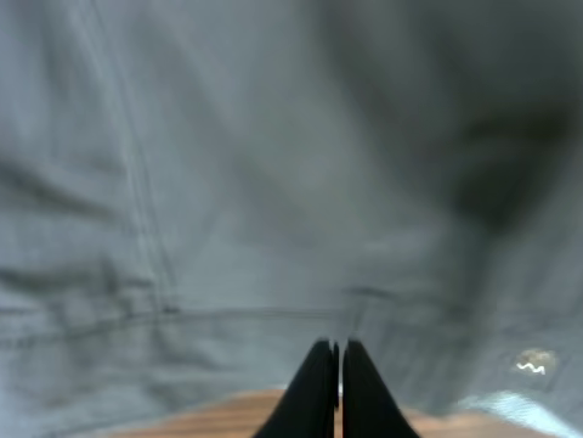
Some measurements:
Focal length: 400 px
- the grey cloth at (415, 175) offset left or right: Right 2.5 centimeters
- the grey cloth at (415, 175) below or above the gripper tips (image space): Above
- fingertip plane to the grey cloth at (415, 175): 5.4 centimeters
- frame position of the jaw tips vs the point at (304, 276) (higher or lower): Lower
